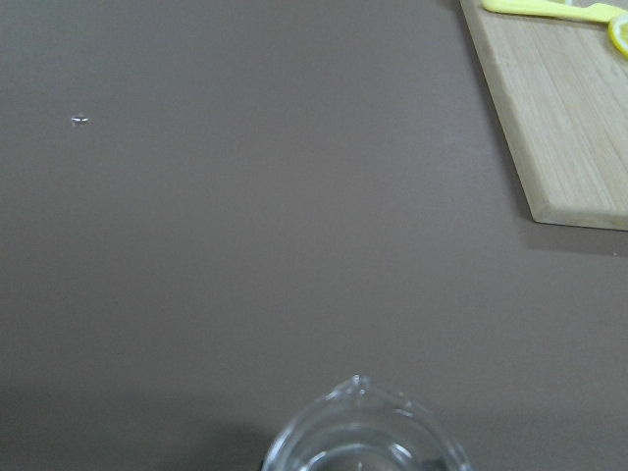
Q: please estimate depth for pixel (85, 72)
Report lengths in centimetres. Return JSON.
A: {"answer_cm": 30.5}
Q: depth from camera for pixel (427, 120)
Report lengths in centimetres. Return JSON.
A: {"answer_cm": 31.9}
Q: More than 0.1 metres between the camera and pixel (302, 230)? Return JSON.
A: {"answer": true}
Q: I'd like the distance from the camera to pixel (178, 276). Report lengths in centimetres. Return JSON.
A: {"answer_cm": 22.4}
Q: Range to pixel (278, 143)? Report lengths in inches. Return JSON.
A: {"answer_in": 11.3}
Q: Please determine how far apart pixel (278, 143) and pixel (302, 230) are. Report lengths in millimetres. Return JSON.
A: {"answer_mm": 69}
